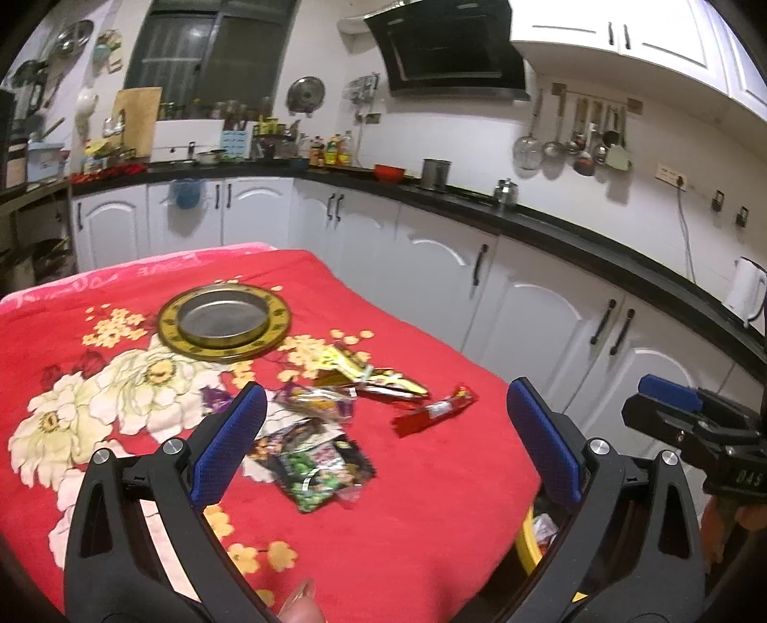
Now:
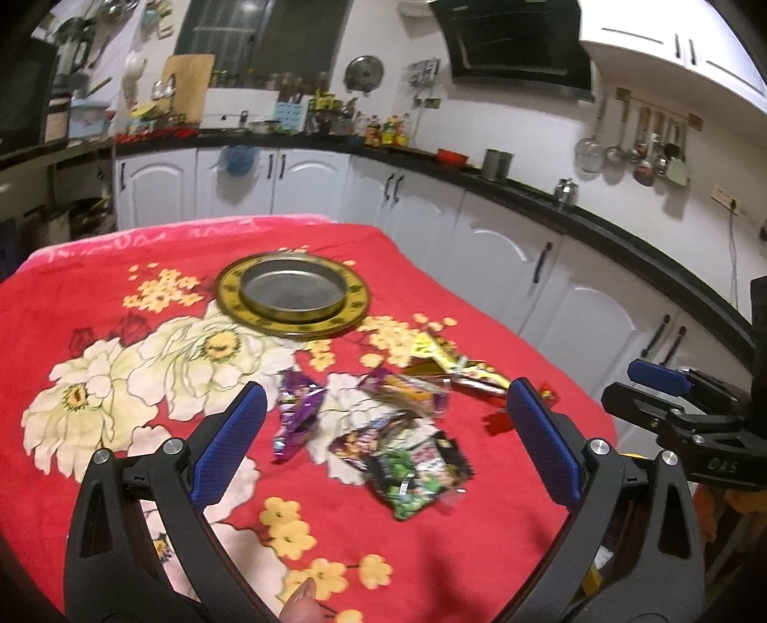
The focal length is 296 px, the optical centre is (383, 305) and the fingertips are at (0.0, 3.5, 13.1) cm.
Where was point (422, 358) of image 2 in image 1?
[328, 370]
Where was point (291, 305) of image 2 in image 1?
[220, 332]
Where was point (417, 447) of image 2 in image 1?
[315, 448]
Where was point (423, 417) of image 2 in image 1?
[329, 423]
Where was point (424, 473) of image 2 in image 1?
[324, 471]
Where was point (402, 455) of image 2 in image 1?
[302, 456]
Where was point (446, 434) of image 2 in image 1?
[347, 437]
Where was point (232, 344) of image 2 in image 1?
[169, 370]
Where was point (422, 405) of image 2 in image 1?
[327, 412]
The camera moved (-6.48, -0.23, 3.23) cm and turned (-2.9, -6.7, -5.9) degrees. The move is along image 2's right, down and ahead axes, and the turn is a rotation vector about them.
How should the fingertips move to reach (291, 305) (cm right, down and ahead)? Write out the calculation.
In image 1: (220, 332)
Lens distortion: too large to triangulate
Depth by eye ≈ 33.9 cm
Right of the camera ≈ -10.9 cm
Down from the camera ≈ 0.0 cm
Offset = (right, down, depth) - fingertips = (-10.9, 0.0, 33.9) - (0.0, 3.5, 13.1) = (-10.9, -3.5, 20.8) cm
If I closed now, would that point be between the fingertips? no
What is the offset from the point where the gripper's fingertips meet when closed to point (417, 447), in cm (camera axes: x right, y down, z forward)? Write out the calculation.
In image 1: (315, 448)
Lens distortion: too large to triangulate
Depth by eye ≈ 19.6 cm
Right of the camera ≈ 2.5 cm
Down from the camera ≈ 10.3 cm
Offset = (right, down, depth) - fingertips = (2.5, 10.3, 19.6) - (0.0, 3.5, 13.1) = (2.5, 6.8, 6.5) cm
If I closed now, would that point be between the fingertips? no
